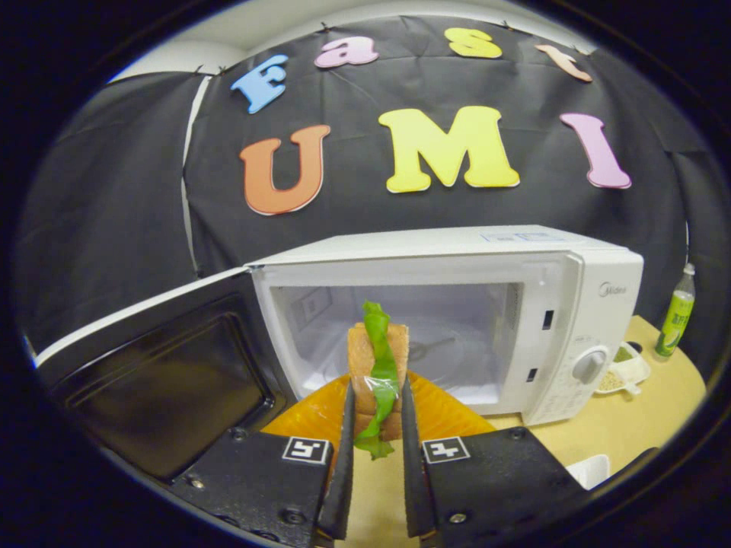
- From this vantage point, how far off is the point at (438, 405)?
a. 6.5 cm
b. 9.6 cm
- b
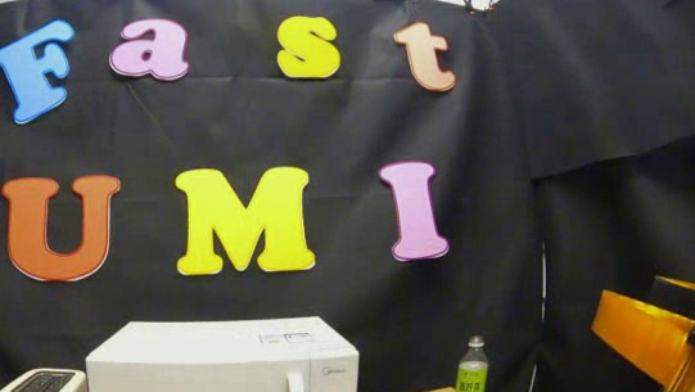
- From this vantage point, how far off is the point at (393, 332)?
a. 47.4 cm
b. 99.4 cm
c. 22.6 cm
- b
